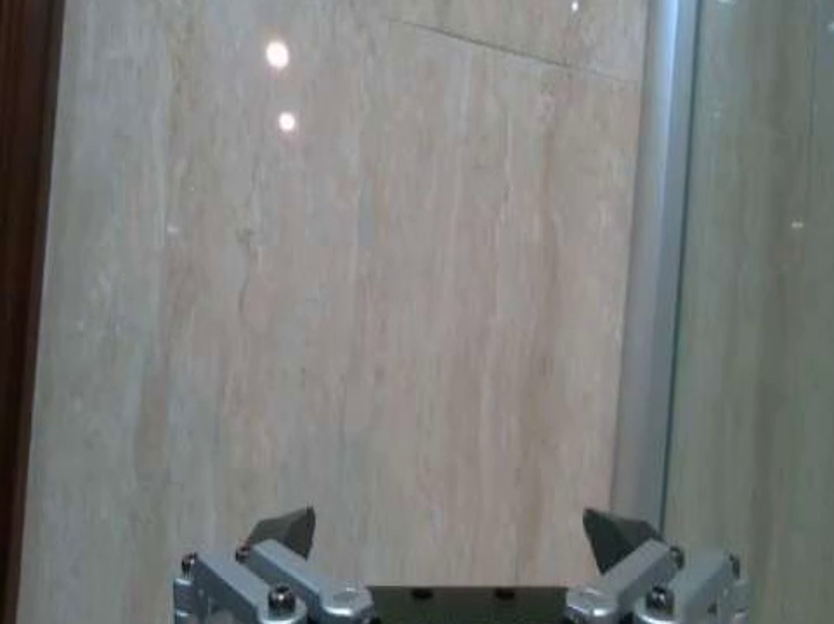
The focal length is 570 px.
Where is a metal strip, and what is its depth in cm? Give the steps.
Location: (661, 189)
Endpoints: (634, 216), (682, 220)
Size in the image = sqrt((682 - 634)^2 + (220 - 216)^2) = 48 px
Real size: about 4.2 cm
Distance from the camera = focal length * real size / size in the image = 570 * 4.2 / 48 = 49.9 cm
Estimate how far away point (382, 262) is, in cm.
49.1
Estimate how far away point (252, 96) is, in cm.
46.9
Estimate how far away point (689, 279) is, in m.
0.509
